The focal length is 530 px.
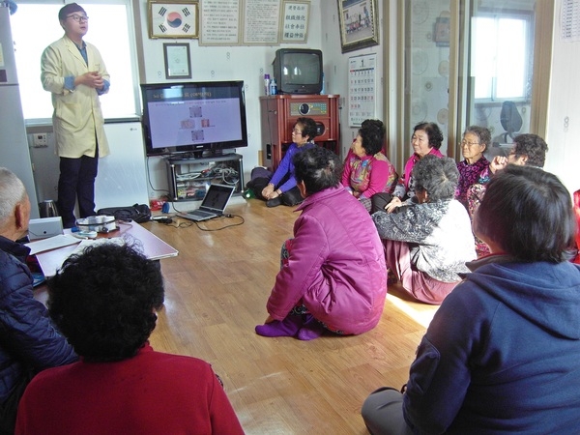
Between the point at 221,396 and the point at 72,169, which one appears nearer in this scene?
the point at 221,396

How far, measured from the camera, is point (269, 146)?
18.9 ft

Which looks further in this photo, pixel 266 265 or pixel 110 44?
pixel 110 44

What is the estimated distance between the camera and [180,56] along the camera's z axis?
538 cm

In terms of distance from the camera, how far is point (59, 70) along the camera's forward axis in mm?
4070

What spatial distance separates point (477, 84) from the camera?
12.9 ft

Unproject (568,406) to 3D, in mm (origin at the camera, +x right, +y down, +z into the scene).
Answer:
(567, 385, 1072)

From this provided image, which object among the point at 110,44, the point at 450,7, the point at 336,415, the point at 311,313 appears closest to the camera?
the point at 336,415

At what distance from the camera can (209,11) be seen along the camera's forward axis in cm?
530

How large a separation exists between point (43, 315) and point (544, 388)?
1.22 m

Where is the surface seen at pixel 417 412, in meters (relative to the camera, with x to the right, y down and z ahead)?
(0.28, 0.44, 1.18)

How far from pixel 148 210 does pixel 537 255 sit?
4.15 meters

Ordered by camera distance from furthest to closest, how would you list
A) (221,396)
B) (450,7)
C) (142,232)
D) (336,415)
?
(450,7)
(142,232)
(336,415)
(221,396)

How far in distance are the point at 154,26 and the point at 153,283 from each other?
476 centimetres

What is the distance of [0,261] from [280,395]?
1.07 metres

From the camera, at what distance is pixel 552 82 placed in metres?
3.15

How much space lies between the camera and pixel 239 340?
7.77 feet

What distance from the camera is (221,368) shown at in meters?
2.13

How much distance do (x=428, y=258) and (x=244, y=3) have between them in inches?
153

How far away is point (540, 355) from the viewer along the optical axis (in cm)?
103

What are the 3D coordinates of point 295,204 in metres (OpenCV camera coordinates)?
(0.05, -0.13, 5.18)

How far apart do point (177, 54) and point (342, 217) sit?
12.5ft

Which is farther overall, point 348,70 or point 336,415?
point 348,70
